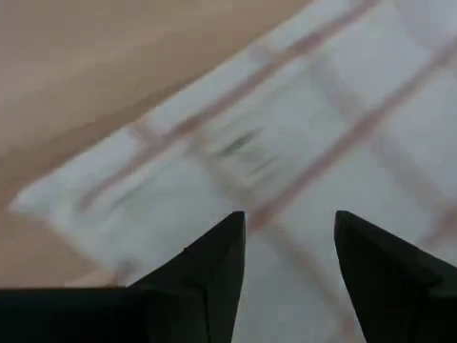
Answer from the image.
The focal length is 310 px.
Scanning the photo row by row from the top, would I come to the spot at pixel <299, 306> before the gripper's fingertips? no
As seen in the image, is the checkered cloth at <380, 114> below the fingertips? no
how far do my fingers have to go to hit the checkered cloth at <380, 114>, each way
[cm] 4.8 to the right, then 3.1 up, then 6.0 forward
